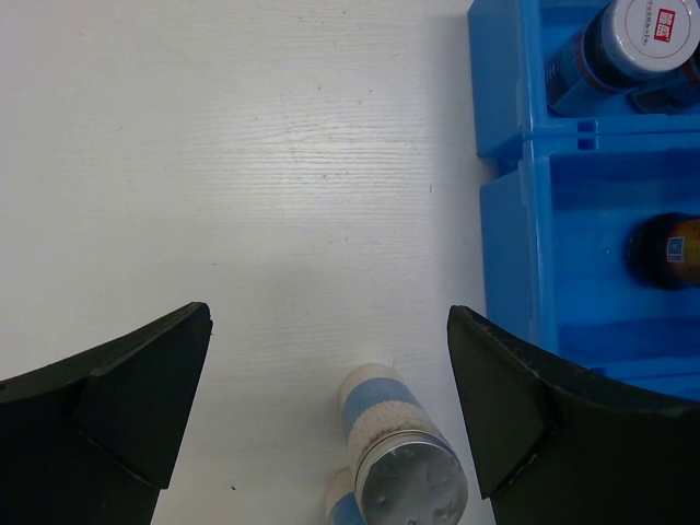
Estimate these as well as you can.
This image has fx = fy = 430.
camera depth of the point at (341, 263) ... 361 millimetres
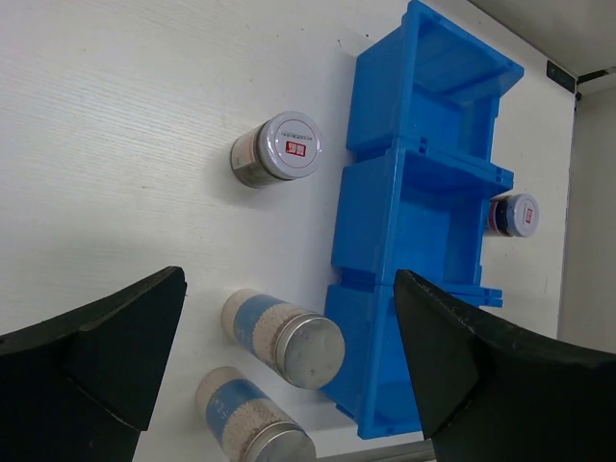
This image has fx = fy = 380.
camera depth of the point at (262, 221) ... 432 millimetres
